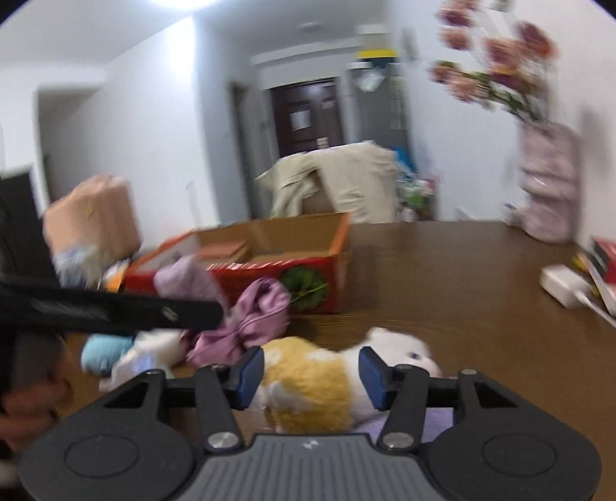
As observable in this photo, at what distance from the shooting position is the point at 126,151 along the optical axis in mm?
2891

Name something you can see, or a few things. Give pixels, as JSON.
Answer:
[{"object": "plush toy", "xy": [311, 386]}]

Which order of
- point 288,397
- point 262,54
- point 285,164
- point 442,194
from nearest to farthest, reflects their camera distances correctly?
point 288,397
point 285,164
point 442,194
point 262,54

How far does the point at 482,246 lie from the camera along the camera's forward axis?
483mm

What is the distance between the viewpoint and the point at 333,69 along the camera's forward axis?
416.2 cm

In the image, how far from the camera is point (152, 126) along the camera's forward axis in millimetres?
2744

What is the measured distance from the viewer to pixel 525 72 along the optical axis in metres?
0.364

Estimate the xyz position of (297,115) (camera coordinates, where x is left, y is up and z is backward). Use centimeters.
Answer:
(17.5, 224.1, -459.1)

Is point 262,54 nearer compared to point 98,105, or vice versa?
point 98,105

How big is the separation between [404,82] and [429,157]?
103.3 centimetres

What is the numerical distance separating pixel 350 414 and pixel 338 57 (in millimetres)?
5091

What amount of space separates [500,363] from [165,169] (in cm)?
333.8

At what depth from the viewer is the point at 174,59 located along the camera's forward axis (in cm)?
245.2

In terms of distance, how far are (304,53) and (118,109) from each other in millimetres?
2908

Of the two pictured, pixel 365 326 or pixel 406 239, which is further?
pixel 406 239

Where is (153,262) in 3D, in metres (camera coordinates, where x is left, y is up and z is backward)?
(0.271, -0.016, -0.470)

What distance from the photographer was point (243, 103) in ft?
12.468

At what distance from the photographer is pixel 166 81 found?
2548mm
